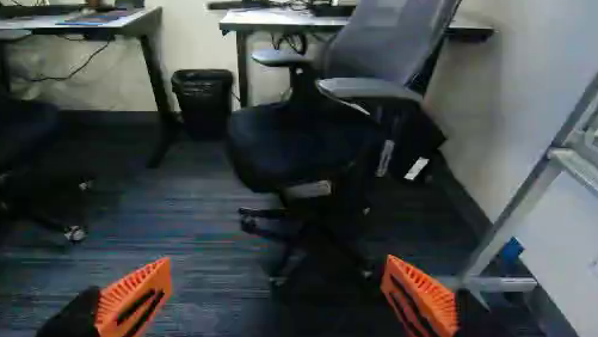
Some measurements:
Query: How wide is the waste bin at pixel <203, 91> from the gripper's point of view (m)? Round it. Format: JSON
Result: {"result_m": 0.32}
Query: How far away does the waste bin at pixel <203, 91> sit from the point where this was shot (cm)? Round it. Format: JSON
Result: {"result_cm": 176}
